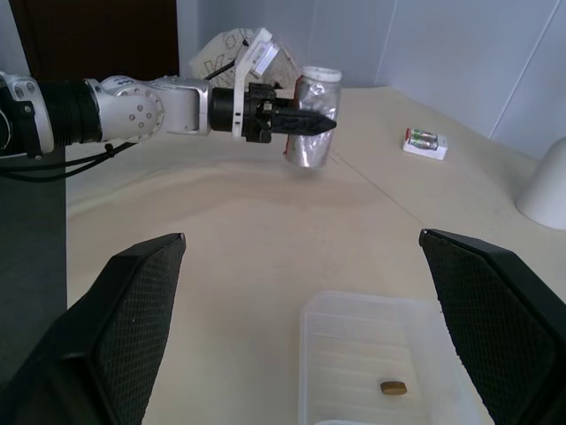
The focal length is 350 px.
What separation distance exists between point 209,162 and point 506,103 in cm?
64.2

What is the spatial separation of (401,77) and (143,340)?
1010 millimetres

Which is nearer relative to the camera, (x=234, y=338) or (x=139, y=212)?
(x=234, y=338)

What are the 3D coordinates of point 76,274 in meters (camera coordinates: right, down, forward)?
(-0.185, 0.059, 0.322)

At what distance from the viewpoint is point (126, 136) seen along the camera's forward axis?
1.119ft

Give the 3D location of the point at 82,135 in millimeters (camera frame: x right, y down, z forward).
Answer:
(-176, -68, 316)

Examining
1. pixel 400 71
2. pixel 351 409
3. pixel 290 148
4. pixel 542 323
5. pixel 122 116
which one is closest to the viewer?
pixel 542 323

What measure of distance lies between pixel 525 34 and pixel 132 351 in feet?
2.88

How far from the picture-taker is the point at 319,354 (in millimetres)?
281

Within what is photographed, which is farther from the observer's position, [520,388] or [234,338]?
[234,338]

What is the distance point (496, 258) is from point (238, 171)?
0.44 m

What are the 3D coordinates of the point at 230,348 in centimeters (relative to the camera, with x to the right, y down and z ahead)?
(-3.6, 11.0, 27.7)

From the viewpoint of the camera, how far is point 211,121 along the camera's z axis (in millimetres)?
380

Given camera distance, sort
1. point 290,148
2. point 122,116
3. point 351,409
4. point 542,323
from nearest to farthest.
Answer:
point 542,323 < point 351,409 < point 122,116 < point 290,148

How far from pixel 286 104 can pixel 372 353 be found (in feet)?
0.88

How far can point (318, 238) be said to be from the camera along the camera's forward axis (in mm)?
403

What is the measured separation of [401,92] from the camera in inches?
36.97

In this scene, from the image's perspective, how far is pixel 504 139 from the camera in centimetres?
74.3

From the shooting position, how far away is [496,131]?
754 mm

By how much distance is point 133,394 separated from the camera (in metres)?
0.07

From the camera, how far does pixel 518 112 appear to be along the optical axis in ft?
2.33

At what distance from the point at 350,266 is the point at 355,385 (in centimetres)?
13.2

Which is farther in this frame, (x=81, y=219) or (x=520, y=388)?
(x=81, y=219)
